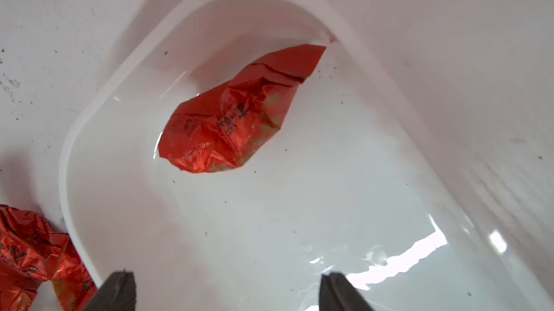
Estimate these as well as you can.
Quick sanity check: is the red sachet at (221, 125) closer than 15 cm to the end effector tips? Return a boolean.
True
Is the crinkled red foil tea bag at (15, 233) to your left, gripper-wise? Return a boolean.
True
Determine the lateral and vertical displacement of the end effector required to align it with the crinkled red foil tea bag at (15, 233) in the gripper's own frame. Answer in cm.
18.3 left / 10.5 down
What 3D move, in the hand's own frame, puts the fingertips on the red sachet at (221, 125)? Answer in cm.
0.7 left / 2.2 up / 6.1 forward
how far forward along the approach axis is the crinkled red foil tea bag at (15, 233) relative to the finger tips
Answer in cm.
12.2
